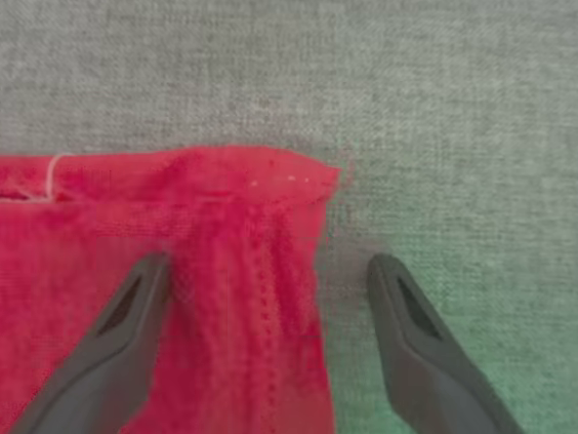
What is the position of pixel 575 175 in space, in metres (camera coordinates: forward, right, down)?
(0.114, 0.063, -0.009)

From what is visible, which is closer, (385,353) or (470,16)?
(385,353)

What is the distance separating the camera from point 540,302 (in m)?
0.111

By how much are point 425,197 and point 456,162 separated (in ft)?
0.035

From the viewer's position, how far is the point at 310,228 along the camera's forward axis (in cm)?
10.2

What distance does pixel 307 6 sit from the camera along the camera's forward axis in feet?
0.369

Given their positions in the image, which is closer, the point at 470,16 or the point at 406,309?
the point at 406,309

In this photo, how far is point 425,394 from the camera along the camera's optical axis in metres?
0.078

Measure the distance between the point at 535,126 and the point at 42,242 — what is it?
0.351 ft

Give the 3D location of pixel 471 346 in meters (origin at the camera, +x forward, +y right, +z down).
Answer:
(0.108, 0.037, 0.026)

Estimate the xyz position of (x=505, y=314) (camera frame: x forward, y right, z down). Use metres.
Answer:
(0.109, 0.045, 0.020)

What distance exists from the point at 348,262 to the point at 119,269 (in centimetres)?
4.6

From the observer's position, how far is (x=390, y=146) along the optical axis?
111 millimetres

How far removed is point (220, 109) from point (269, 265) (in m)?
0.035

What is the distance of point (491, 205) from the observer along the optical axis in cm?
11.1

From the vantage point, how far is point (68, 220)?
0.312 ft

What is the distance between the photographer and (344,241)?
107 millimetres

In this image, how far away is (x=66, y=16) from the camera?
10.6cm
